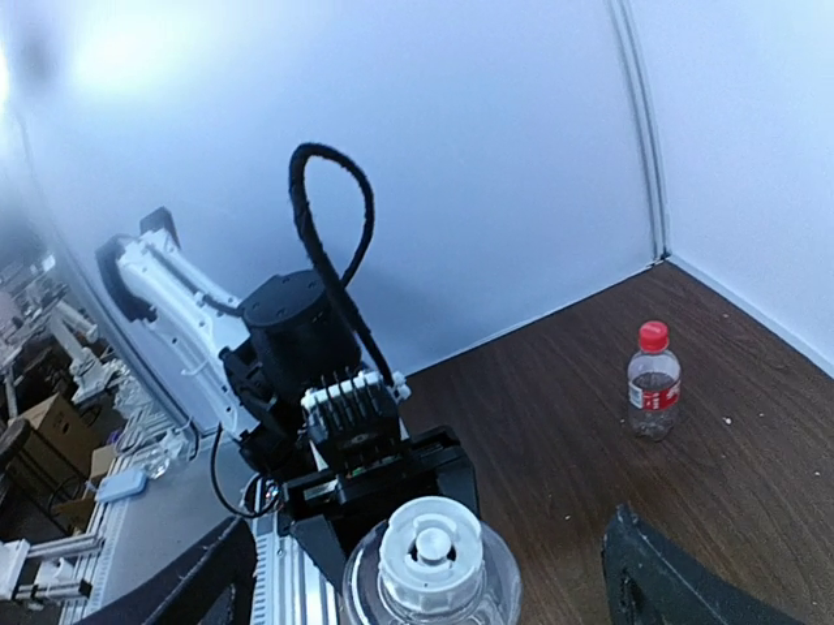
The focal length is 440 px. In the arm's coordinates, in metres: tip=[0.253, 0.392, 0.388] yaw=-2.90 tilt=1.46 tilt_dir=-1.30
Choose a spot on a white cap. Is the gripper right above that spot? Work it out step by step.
White cap: pixel (433, 547)
Going straight down, the gripper lands at: (464, 592)
Offset right in the image ≈ -0.006 m
Offset up in the image ≈ 0.011 m
Image right, in the arm's axes = (cos(yaw), sin(yaw)) = (cos(-2.90), sin(-2.90)) = (-0.971, -0.239)
Image up, in the arm's axes = (-sin(yaw), cos(yaw)) = (0.239, -0.971)
Move = offset right * image right + offset up * image up = -0.006 * (-0.971, -0.239) + 0.011 * (0.239, -0.971) = (0.008, -0.009) m
Goal = tip + move = (0.253, 0.392) + (0.008, -0.009) = (0.261, 0.383) m
Distance to move = sqrt(0.008^2 + (-0.009)^2) = 0.012 m
Lined up (within 0.02 m)? 0.012 < 0.02, so yes
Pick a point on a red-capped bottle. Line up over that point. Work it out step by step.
Red-capped bottle: pixel (653, 367)
Going straight down, the gripper lands at: (464, 592)
Offset right in the image ≈ 0.174 m
Offset up in the image ≈ 0.283 m
Image right, in the arm's axes = (cos(yaw), sin(yaw)) = (cos(-2.90), sin(-2.90)) = (-0.971, -0.239)
Image up, in the arm's axes = (-sin(yaw), cos(yaw)) = (0.239, -0.971)
Move = offset right * image right + offset up * image up = 0.174 * (-0.971, -0.239) + 0.283 * (0.239, -0.971) = (-0.101, -0.316) m
Goal = tip + move = (0.253, 0.392) + (-0.101, -0.316) = (0.152, 0.076) m
Distance to move = sqrt((-0.101)^2 + (-0.316)^2) = 0.332 m
Lined up before moving (within 0.02 m)? 0.332 >= 0.02, so no
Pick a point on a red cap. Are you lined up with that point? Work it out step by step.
Red cap: pixel (653, 332)
Going straight down, the gripper lands at: (464, 592)
Offset right in the image ≈ 0.178 m
Offset up in the image ≈ 0.290 m
Image right, in the arm's axes = (cos(yaw), sin(yaw)) = (cos(-2.90), sin(-2.90)) = (-0.971, -0.239)
Image up, in the arm's axes = (-sin(yaw), cos(yaw)) = (0.239, -0.971)
Move = offset right * image right + offset up * image up = 0.178 * (-0.971, -0.239) + 0.290 * (0.239, -0.971) = (-0.104, -0.324) m
Goal = tip + move = (0.253, 0.392) + (-0.104, -0.324) = (0.149, 0.068) m
Distance to move = sqrt((-0.104)^2 + (-0.324)^2) = 0.340 m
Lined up (within 0.02 m)? 0.340 >= 0.02, so no
